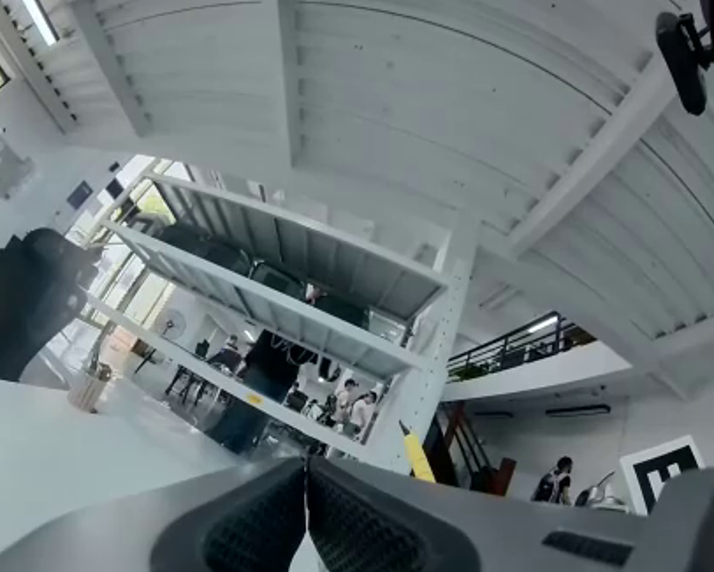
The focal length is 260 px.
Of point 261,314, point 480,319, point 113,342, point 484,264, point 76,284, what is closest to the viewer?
point 76,284

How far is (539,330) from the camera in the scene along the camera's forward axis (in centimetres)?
530.6

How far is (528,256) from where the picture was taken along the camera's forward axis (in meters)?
2.279

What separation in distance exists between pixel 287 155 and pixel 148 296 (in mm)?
6847

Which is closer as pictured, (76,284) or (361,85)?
(76,284)

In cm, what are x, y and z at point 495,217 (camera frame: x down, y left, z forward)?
(-60.6, -119.0, 225.9)

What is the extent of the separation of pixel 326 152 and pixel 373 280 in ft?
4.609

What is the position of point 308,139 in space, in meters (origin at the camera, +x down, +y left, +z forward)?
(-1.313, 0.390, 2.266)

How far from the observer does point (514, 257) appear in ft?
7.296

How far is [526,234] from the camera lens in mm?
2023

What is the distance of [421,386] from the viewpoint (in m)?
1.085

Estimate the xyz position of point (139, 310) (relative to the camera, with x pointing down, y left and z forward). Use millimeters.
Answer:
(510, 6087, 6022)

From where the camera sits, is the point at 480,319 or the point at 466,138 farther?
the point at 480,319

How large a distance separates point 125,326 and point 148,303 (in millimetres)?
7267

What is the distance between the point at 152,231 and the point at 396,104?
184.8 cm

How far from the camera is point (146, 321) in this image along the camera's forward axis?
6.356 metres

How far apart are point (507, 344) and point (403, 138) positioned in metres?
5.159

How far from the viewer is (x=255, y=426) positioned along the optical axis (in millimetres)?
1571

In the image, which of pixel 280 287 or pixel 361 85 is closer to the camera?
pixel 280 287

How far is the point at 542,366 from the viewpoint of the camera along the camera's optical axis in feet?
13.110

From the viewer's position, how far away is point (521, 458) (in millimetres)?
4595

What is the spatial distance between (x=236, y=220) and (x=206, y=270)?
571mm

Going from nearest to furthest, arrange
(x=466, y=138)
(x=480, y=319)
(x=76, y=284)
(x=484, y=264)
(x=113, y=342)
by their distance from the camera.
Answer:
1. (x=76, y=284)
2. (x=466, y=138)
3. (x=484, y=264)
4. (x=113, y=342)
5. (x=480, y=319)
